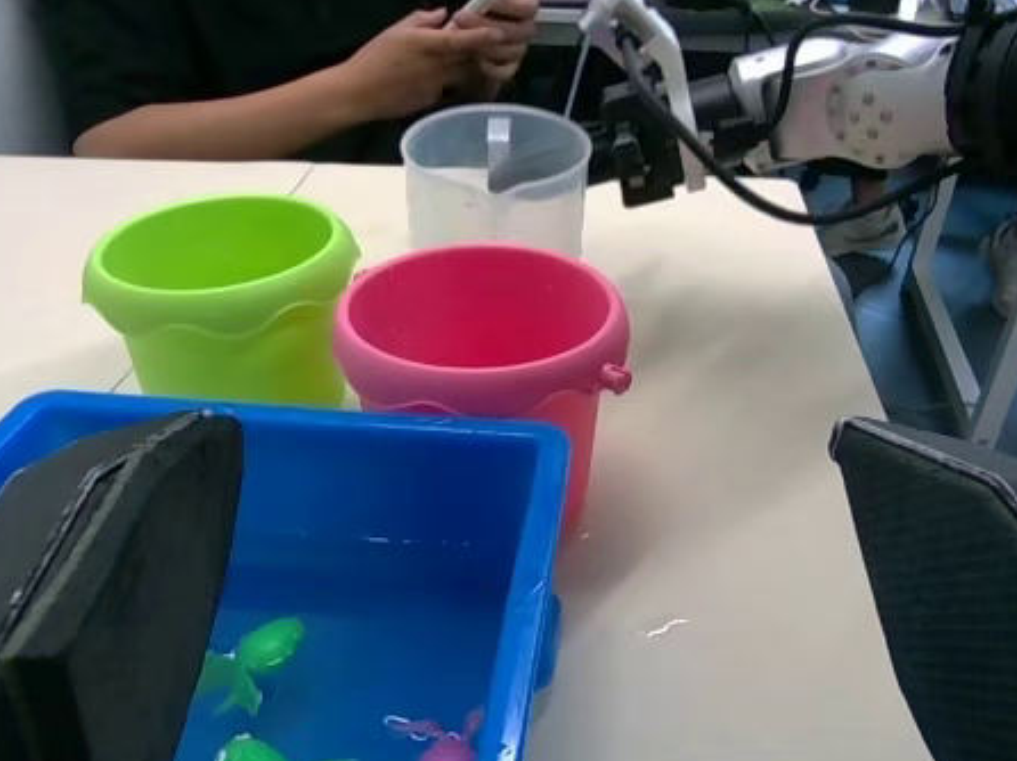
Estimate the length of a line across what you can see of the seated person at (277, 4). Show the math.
True size ≈ 47.7 cm
Opposite edges: (49, 1), (536, 8)
Size in the image = √((536 − 49)² + (8 − 1)²) = 487 px
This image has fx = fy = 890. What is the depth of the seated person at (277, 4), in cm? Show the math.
Distance from the camera = focal length × true size / size in the image = 890 × 47.7 / 487 = 87.2 cm
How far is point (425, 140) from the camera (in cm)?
45.3
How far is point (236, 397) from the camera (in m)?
0.384
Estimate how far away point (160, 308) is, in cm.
36.0
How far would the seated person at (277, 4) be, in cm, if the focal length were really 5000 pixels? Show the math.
Distance from the camera = focal length × true size / size in the image = 5000 × 47.7 / 487 = 489.7 cm
